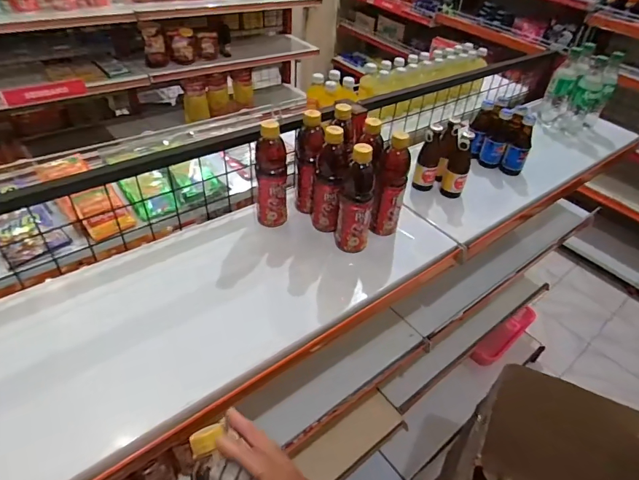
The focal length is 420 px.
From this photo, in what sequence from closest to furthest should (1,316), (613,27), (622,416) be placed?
(1,316) → (622,416) → (613,27)

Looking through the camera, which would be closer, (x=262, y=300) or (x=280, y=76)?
(x=262, y=300)

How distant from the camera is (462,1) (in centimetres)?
231.4

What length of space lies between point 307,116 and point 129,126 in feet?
4.98

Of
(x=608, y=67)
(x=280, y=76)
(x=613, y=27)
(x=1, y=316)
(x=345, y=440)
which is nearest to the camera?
(x=1, y=316)

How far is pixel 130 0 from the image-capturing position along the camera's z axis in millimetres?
1709

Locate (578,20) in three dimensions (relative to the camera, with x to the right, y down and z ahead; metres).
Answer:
(1.175, -0.997, 1.842)

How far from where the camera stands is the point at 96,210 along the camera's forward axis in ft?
2.37

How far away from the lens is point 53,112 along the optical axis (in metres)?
2.06

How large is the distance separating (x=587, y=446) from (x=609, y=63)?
90.1 centimetres

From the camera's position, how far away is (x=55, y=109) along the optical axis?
2.07m

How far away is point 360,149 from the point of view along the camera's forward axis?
62.8 cm

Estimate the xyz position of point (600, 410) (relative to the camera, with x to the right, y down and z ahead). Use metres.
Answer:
(0.532, 0.322, 0.760)

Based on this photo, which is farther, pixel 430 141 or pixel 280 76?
pixel 280 76

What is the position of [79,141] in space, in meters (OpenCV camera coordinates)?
(-1.023, -0.421, 1.843)

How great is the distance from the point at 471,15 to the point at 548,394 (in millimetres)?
2213

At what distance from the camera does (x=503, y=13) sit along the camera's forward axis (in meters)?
2.12

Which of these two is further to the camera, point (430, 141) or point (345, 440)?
point (345, 440)

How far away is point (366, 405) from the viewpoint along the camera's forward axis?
121.7 centimetres

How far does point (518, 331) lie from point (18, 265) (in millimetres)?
1666

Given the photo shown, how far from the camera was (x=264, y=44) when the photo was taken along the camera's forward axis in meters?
2.33

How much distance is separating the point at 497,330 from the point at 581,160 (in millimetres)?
801

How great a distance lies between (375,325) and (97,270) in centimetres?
60.5
